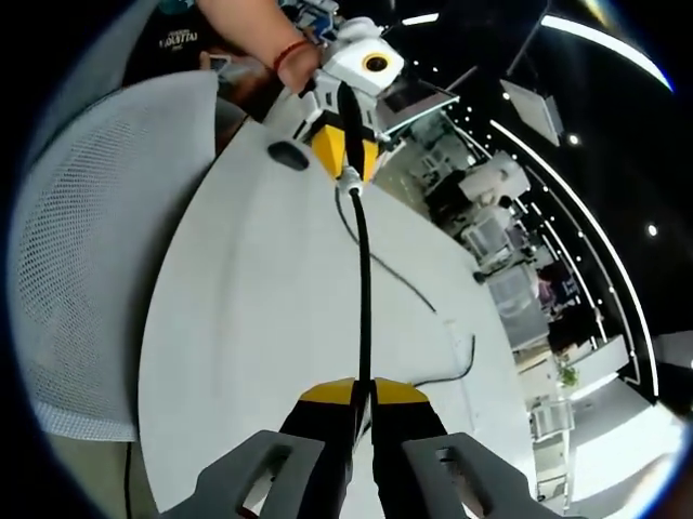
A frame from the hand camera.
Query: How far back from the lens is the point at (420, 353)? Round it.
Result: 40 centimeters
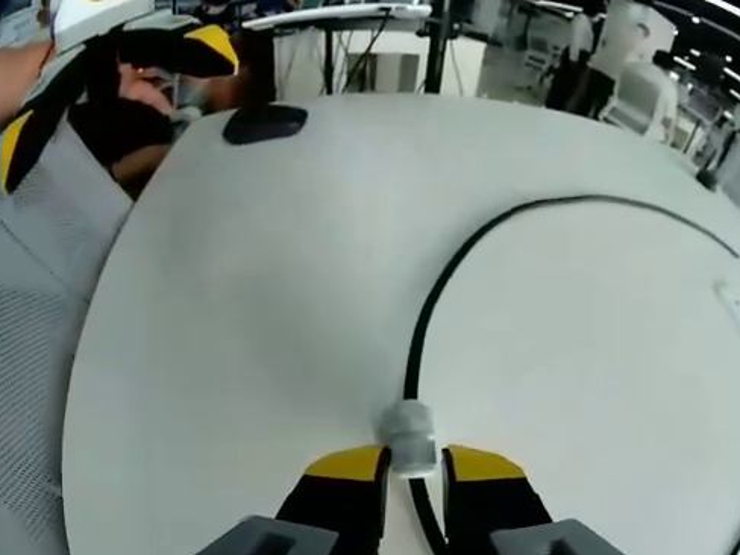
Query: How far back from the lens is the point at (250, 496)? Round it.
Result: 11 centimeters
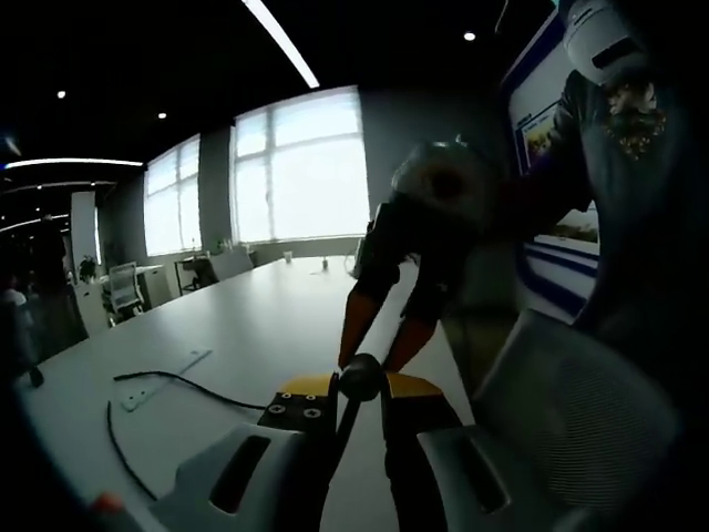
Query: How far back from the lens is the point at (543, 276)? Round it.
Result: 151 centimeters
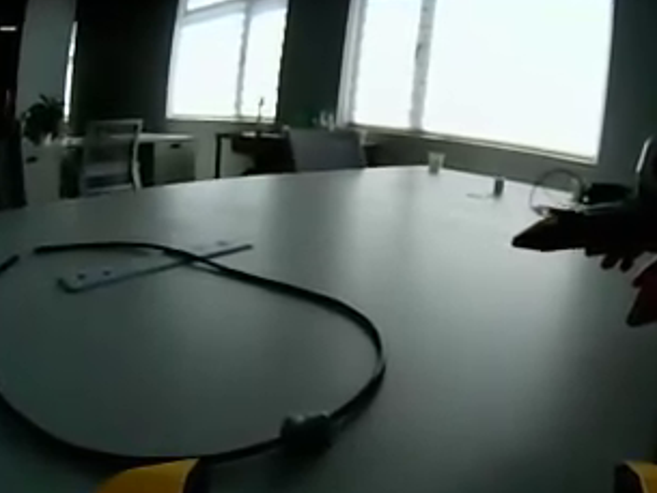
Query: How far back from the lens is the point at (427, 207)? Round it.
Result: 112 centimeters
